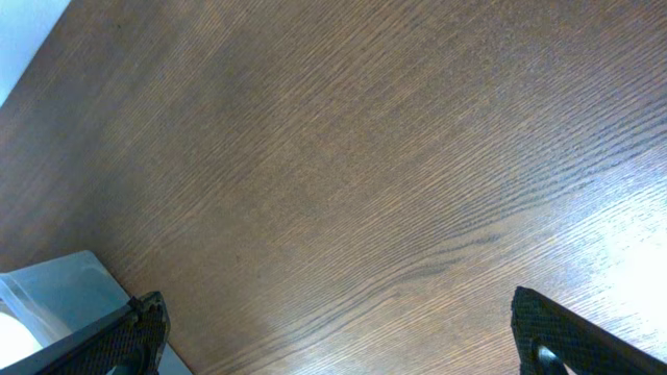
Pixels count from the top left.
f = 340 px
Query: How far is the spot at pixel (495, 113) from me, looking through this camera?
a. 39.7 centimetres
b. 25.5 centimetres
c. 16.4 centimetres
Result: b. 25.5 centimetres
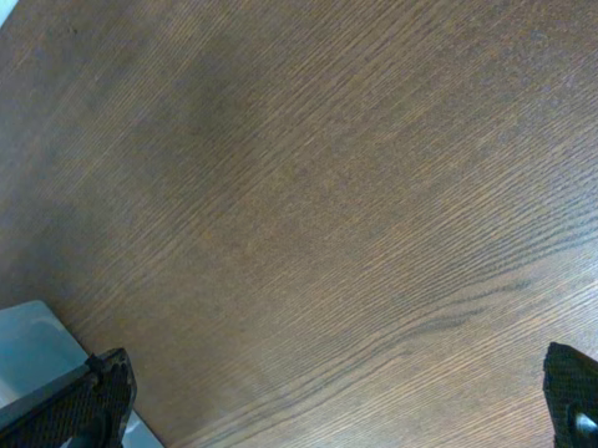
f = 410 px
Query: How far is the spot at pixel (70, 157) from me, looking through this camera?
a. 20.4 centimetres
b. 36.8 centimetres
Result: b. 36.8 centimetres
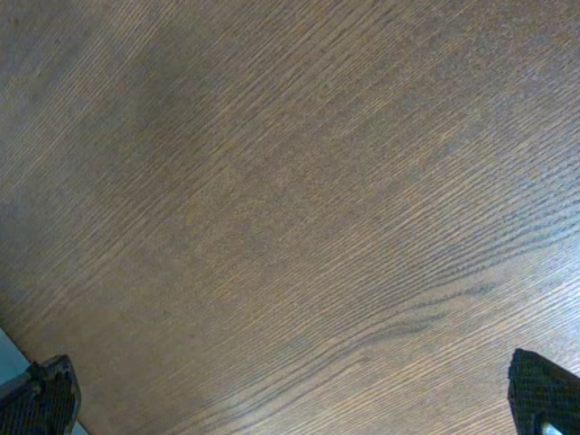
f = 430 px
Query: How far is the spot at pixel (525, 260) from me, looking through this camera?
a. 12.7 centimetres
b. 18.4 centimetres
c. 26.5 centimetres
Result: c. 26.5 centimetres
